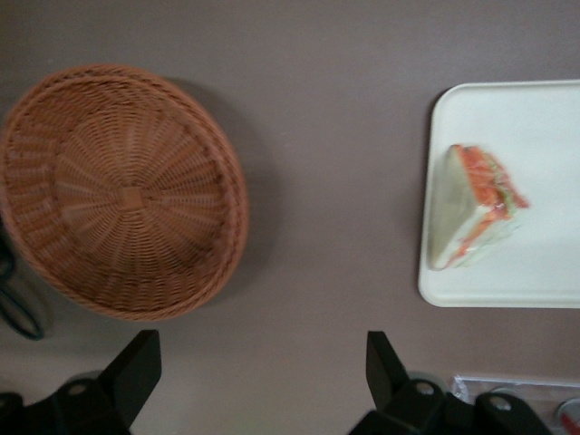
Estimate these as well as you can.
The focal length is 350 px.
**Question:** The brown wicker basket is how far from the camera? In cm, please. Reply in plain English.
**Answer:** I'd estimate 43.4 cm.

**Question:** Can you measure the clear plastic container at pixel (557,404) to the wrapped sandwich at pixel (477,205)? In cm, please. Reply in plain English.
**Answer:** I'd say 36.7 cm.

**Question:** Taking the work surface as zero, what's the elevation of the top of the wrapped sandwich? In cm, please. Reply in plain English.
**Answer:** It reaches 10.7 cm.

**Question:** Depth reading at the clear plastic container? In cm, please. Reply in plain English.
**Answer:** About 48.1 cm.

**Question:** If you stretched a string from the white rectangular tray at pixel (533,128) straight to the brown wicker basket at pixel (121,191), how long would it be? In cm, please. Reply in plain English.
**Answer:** Around 48.4 cm, point to point.

